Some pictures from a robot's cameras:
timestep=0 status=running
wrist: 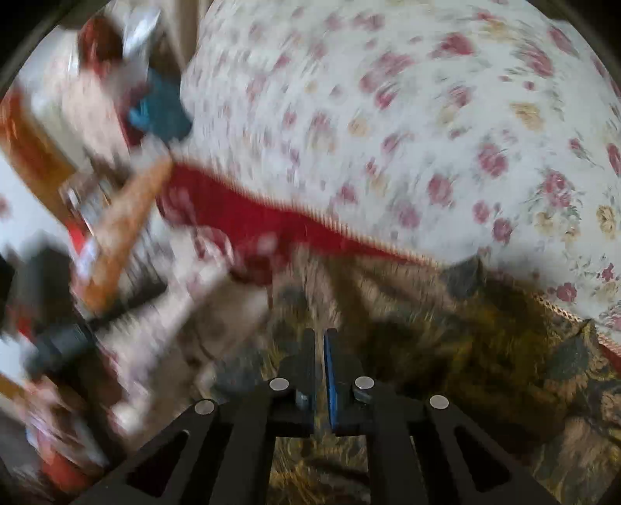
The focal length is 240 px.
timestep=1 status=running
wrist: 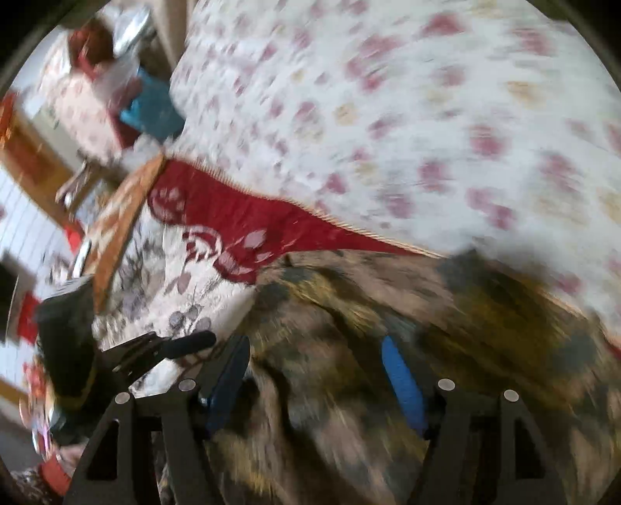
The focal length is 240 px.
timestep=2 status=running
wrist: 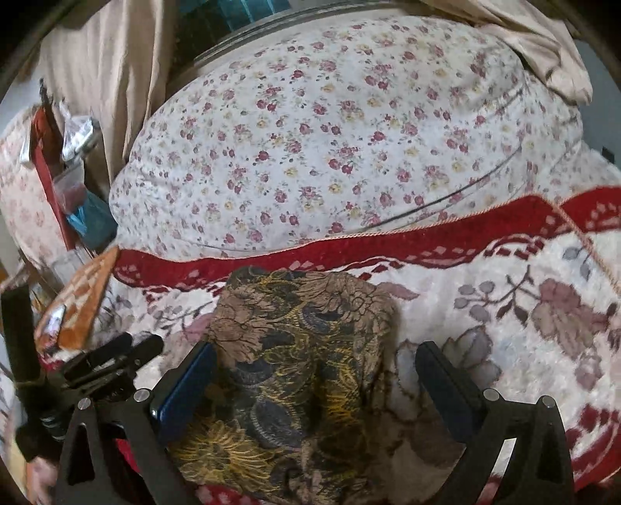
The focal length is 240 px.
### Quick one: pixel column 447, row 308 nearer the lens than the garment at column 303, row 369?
nope

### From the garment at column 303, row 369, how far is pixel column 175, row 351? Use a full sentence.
The 3D distance between the garment at column 303, row 369 and pixel column 175, row 351 comes to 247 millimeters.

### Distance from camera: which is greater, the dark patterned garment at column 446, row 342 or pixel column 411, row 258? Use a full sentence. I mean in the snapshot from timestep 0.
Checking the dark patterned garment at column 446, row 342 against pixel column 411, row 258, the farther from the camera turns out to be pixel column 411, row 258.

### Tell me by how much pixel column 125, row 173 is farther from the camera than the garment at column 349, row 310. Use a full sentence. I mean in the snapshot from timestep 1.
Pixel column 125, row 173 is more remote from the camera than the garment at column 349, row 310 by 825 millimeters.

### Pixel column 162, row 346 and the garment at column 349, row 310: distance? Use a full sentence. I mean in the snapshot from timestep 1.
A string stretched from pixel column 162, row 346 to the garment at column 349, row 310 would measure 175 millimeters.

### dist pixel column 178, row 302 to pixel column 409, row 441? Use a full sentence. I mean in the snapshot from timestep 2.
The straight-line distance between pixel column 178, row 302 and pixel column 409, row 441 is 483 millimeters.

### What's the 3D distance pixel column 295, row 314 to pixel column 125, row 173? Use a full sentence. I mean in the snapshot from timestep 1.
Between pixel column 295, row 314 and pixel column 125, row 173, the distance is 1532 millimeters.

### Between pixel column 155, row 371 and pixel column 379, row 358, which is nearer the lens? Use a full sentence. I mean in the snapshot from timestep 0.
Between pixel column 379, row 358 and pixel column 155, row 371, the lens is nearest to pixel column 379, row 358.

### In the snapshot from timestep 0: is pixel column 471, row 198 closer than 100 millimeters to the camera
nope

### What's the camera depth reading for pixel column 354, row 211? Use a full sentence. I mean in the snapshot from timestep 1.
The range from the camera to pixel column 354, row 211 is 259 millimeters.

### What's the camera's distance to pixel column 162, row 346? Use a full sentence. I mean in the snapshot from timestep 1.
Pixel column 162, row 346 lies at roughly 186 millimeters from the camera.

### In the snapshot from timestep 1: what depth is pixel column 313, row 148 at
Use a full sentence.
Judging by eye, pixel column 313, row 148 is 248 millimeters from the camera.

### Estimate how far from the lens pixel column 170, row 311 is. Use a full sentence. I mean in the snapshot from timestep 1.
The range from the camera to pixel column 170, row 311 is 295 millimeters.

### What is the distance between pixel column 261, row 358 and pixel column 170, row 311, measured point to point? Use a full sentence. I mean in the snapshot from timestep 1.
Between pixel column 261, row 358 and pixel column 170, row 311, the distance is 200 millimeters.

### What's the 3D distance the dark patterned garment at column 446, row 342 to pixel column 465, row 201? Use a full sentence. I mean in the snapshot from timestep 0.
Measured point to point, the dark patterned garment at column 446, row 342 and pixel column 465, row 201 are 121 millimeters apart.

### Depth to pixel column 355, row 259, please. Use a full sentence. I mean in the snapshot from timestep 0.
In camera coordinates, pixel column 355, row 259 has a depth of 248 millimeters.

